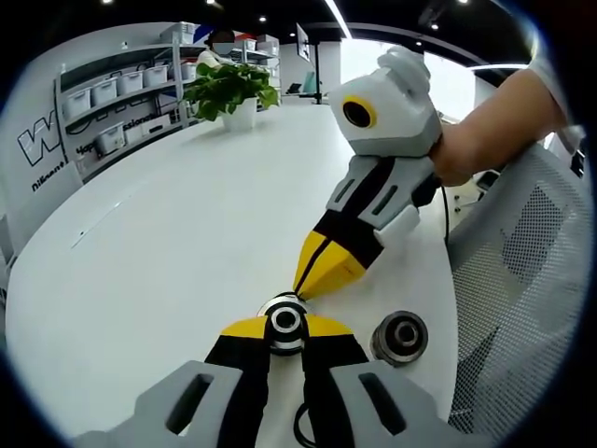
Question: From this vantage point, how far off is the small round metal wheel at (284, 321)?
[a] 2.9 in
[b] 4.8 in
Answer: [b] 4.8 in

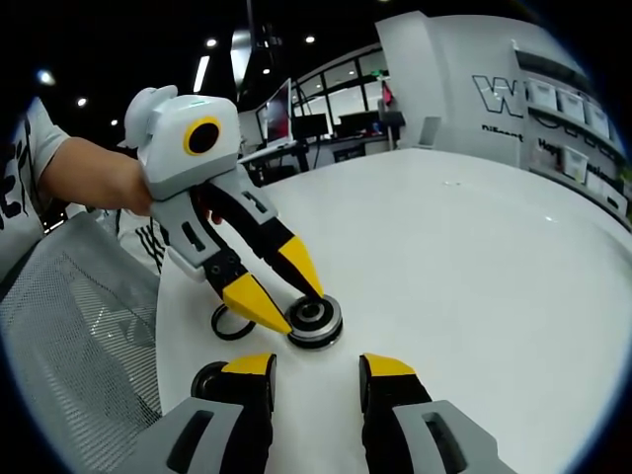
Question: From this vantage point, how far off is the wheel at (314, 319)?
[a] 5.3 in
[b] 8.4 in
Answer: [a] 5.3 in

